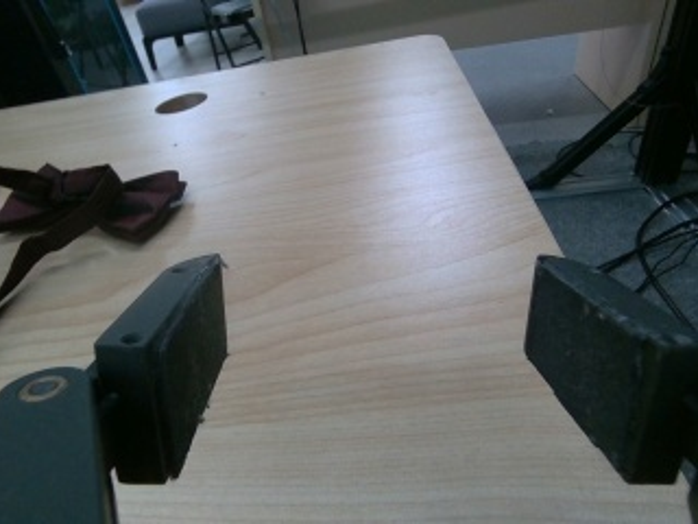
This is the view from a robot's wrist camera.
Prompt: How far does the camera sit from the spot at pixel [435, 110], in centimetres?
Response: 32.8

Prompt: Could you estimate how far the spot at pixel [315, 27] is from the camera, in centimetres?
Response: 142.2

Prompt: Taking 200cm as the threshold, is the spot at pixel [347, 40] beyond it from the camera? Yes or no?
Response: No.

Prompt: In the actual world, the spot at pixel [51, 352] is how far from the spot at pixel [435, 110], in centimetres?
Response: 26.8

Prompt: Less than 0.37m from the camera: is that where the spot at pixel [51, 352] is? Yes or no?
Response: Yes.

